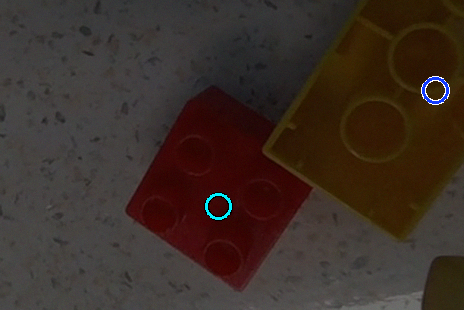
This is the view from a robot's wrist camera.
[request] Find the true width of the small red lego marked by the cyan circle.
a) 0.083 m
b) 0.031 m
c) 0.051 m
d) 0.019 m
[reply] b
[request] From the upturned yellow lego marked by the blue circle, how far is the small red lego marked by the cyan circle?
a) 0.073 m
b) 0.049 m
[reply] b
